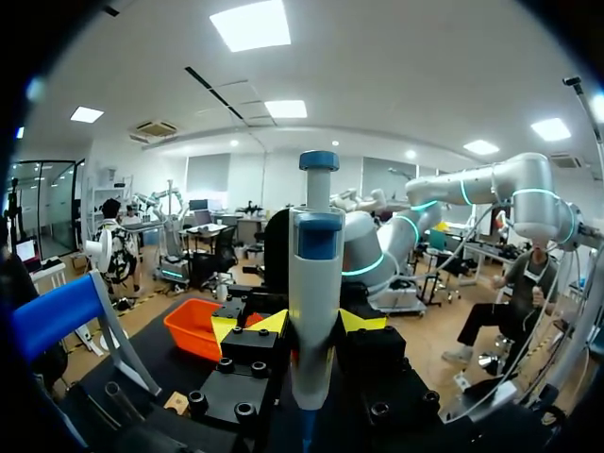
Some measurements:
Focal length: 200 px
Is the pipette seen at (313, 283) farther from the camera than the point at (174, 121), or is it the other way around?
point at (174, 121)

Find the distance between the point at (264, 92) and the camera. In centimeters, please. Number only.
213

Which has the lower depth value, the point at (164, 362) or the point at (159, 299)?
point at (164, 362)

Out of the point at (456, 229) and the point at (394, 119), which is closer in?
point at (394, 119)

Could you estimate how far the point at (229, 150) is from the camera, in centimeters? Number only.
468

